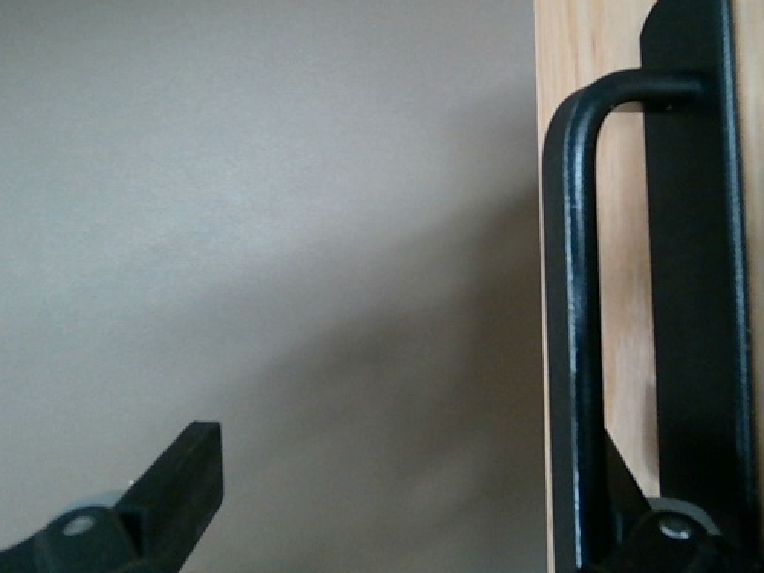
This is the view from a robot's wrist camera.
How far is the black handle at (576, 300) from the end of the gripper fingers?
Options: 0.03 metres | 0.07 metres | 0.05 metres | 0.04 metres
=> 0.07 metres
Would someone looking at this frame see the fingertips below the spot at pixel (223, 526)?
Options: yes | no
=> no
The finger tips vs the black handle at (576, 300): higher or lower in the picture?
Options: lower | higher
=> lower
